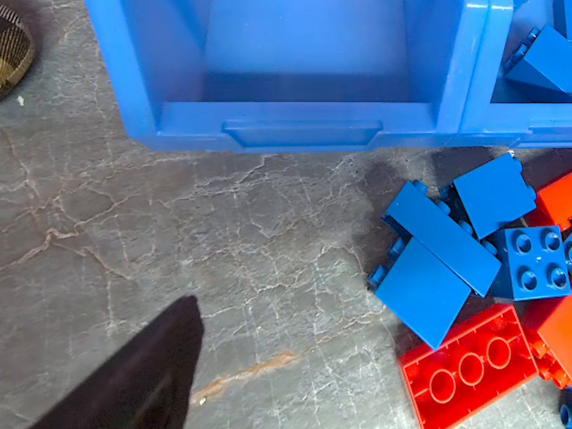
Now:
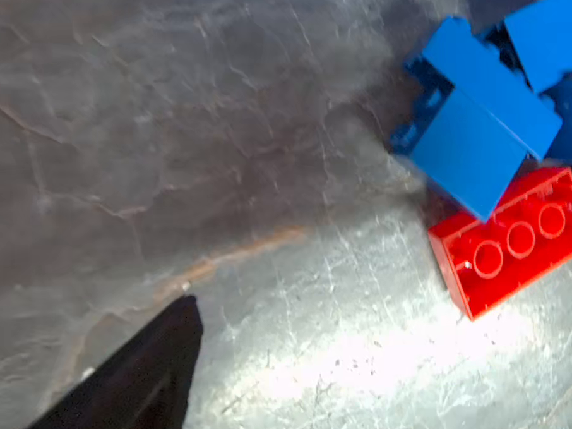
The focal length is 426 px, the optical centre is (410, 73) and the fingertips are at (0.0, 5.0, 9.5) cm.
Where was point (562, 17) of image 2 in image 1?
[499, 178]
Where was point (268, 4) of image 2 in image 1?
[282, 172]
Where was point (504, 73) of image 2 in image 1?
[452, 225]
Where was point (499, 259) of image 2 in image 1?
[452, 386]
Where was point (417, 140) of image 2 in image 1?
[382, 280]
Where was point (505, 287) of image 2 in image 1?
[457, 413]
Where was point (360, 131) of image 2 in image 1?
[346, 271]
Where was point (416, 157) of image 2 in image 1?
[380, 294]
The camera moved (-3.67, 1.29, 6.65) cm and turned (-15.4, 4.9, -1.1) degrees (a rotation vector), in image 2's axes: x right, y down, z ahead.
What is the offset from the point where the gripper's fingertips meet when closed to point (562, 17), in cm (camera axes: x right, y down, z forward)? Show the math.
Same point in image 1: (499, 178)
Lens distortion: small
Without the rotation = (499, 178) rotated by (15.4, -4.9, 1.1) degrees = (458, 62)
Parallax in x = 458 − 562 = -104 px
Pixels from centre = 458 − 410 = 48 px
Depth = (focal length × move right − pixels from centre × move ahead) ÷ parallax = (426 × (-3.67) − 48 × 6.65) ÷ (-104) = (-1563.42 − 319.2) ÷ (-104) = -1882.62 ÷ (-104) = 18.1 cm
Right of the camera = (x − centre x) × depth ÷ focal length = (562 − 410) × 18.1 ÷ 426 = 6.5 cm
Down from the camera = (y − centre y) × depth ÷ focal length = (17 − 73) × 18.1 ÷ 426 = -2.4 cm
From the fingertips = (right, down, depth) − fingertips = (6.5, -2.4, 18.1) − (0.0, 5.0, 9.5) = (6.5, -7.4, 8.6) cm
Would closing now pinch that exact spot? no
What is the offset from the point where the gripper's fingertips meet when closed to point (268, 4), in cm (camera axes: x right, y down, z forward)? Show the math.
Same point in image 1: (282, 172)
Lens distortion: small, but non-square pixels can throw off triangulation
Depth by eye ≈ 17.8 cm
Right of the camera ≈ -6.0 cm
Down from the camera ≈ -2.7 cm
From the fingertips = (right, down, depth) − fingertips = (-6.0, -2.7, 17.8) − (0.0, 5.0, 9.5) = (-6.0, -7.7, 8.3) cm
Would closing now pinch that exact spot? no
